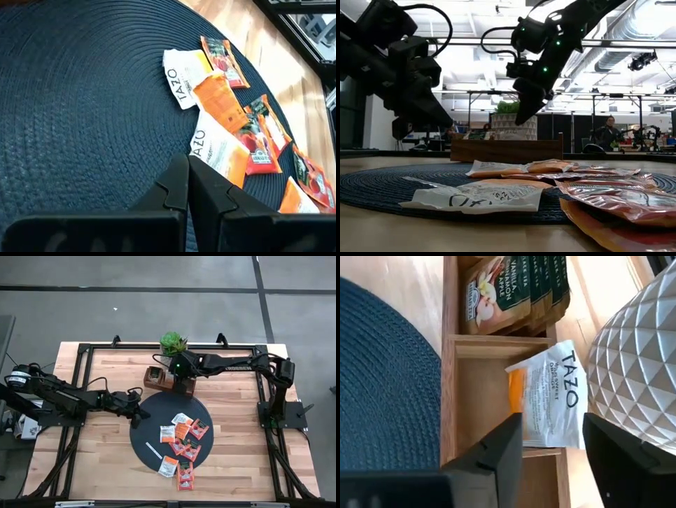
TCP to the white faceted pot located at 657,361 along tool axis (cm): 1.6
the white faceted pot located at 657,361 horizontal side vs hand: right
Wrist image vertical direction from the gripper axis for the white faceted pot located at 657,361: up
